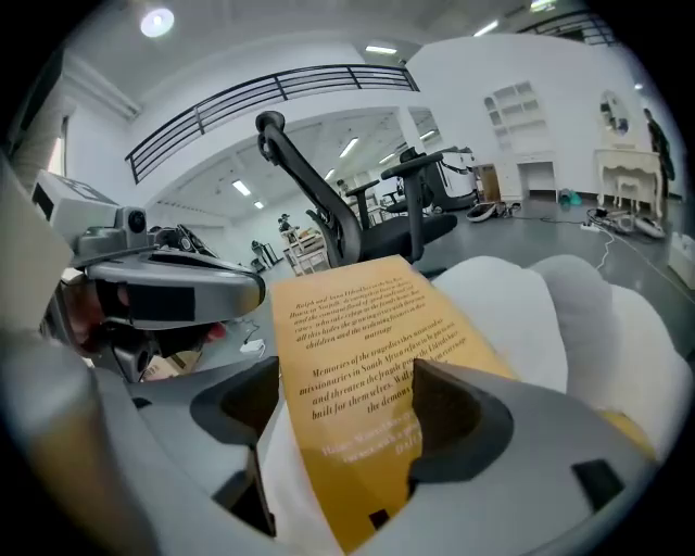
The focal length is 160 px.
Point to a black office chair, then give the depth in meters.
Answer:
(357, 228), 0.555 meters

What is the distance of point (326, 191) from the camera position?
524 mm

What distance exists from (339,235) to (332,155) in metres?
5.181

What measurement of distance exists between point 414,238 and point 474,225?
1.693m

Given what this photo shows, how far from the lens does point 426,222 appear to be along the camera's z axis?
55.9 cm

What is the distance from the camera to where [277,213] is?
636.8 centimetres

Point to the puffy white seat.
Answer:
(543, 308)

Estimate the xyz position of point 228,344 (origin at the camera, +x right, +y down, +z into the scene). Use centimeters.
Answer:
(-112.8, 62.9, 136.4)

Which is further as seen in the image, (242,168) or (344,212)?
(242,168)

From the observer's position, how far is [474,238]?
131.8 cm

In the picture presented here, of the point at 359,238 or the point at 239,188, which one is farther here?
the point at 239,188

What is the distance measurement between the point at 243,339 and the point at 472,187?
13.091 ft

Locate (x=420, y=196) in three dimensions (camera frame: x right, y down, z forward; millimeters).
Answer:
(263, -289, 494)

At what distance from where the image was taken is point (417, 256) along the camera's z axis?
22.31 inches

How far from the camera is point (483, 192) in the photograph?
215.5cm

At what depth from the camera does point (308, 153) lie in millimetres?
3662

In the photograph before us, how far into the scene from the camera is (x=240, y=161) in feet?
7.866

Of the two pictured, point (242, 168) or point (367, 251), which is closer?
point (367, 251)

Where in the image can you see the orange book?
(353, 316)

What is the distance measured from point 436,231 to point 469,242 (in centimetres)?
107.2
